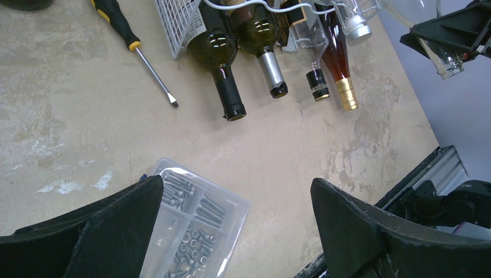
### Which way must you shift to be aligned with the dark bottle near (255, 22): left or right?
Right.

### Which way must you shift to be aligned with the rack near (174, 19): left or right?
Left.

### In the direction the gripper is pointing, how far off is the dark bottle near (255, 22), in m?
0.313 m along the approach axis.

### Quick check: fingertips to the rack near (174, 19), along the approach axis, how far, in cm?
27.3 cm from the fingertips.

